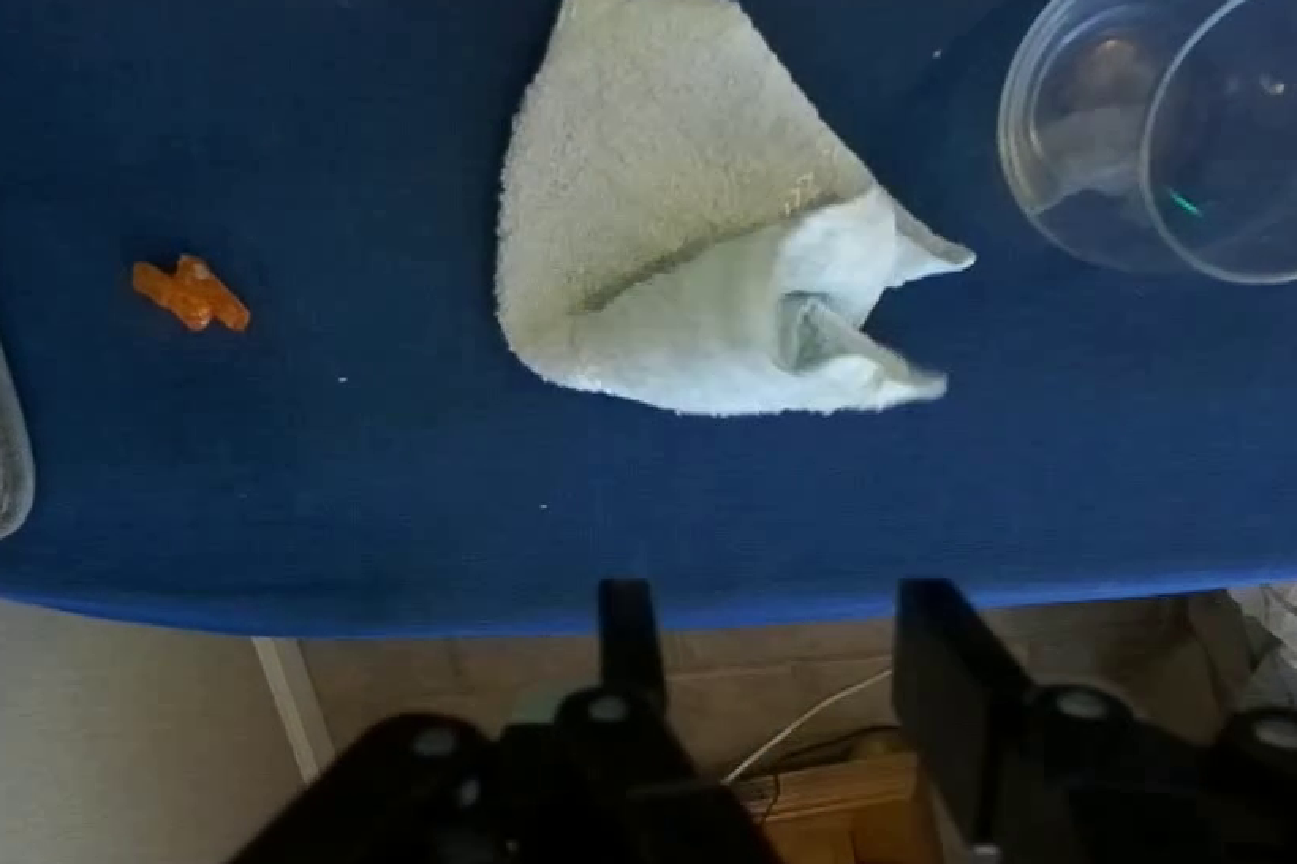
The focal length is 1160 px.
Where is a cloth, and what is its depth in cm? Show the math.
Location: (685, 182)
Edge pixels: (505, 162), (970, 263)
Size in the image = sqrt((970 - 505)**2 + (263 - 162)**2) = 476 px
True size ~ 15.7 cm
Depth = focal length * true size / size in the image = 1160 * 15.7 / 476 = 38.3 cm
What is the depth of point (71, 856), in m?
1.04
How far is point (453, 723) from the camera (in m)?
0.12
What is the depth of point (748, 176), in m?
0.37
